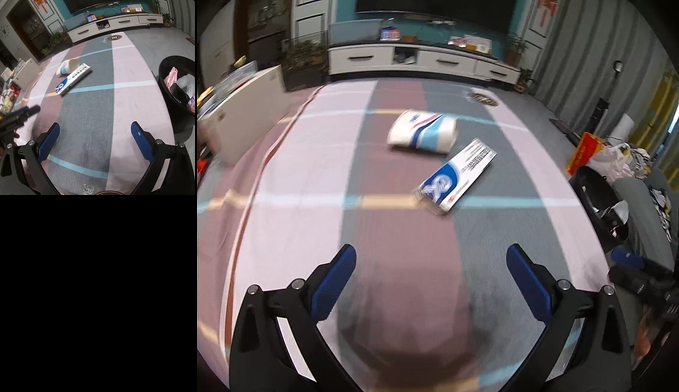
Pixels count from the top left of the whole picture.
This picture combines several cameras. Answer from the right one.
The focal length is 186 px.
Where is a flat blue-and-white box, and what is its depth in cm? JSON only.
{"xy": [457, 176], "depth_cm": 21.9}
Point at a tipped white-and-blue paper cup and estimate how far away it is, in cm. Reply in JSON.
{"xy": [423, 135], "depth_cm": 23.9}
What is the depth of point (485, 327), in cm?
13.9
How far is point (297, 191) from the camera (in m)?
0.192
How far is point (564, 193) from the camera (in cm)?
27.7
